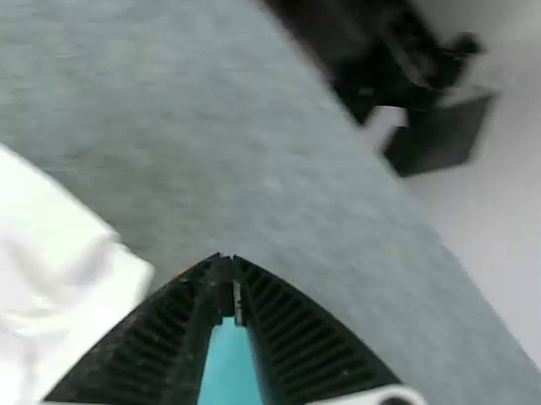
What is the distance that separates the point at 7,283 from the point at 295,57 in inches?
10.44

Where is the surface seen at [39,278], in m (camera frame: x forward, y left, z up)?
(0.251, 0.130, -0.043)

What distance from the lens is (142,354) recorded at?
9.1cm

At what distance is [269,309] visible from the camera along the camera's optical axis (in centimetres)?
10.7

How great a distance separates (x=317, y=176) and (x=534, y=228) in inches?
25.60

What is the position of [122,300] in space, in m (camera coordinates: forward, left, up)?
(0.273, 0.091, -0.060)

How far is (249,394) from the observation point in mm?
279

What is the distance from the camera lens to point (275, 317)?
0.104 m

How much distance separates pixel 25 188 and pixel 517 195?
92.1 centimetres

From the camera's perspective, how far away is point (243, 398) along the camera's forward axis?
277mm

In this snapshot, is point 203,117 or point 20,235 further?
point 203,117

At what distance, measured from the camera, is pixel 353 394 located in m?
0.080

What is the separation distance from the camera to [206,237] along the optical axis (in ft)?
1.011

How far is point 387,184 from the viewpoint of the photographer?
0.408 metres

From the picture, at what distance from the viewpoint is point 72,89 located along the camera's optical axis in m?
0.276

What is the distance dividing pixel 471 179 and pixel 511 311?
1.234ft

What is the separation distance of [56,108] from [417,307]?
332 mm

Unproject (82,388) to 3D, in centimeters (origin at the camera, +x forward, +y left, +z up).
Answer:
(8.3, 3.5, -3.4)

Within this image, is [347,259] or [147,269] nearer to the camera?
[147,269]

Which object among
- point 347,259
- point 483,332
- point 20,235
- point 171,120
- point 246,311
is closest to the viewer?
point 246,311

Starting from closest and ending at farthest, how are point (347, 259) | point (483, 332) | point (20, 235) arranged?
1. point (20, 235)
2. point (347, 259)
3. point (483, 332)

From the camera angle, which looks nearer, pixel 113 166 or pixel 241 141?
pixel 113 166

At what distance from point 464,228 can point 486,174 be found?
0.476ft
